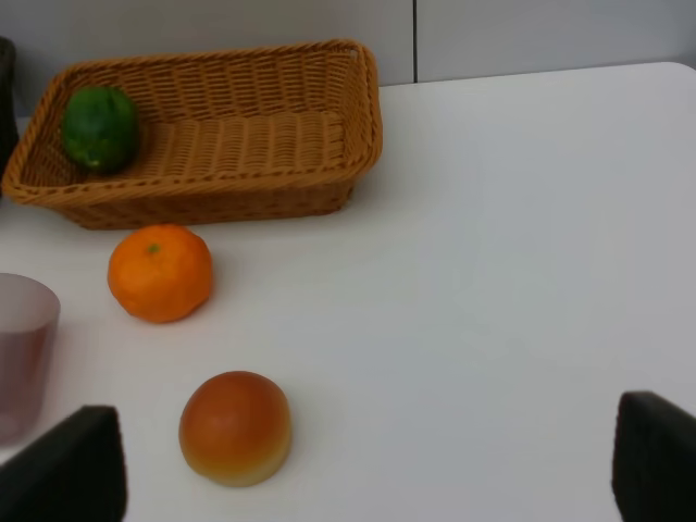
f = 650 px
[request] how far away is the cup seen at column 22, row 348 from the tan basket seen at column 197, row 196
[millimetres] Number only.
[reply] 162
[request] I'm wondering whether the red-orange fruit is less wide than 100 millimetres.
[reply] yes
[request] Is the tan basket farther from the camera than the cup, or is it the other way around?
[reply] tan basket
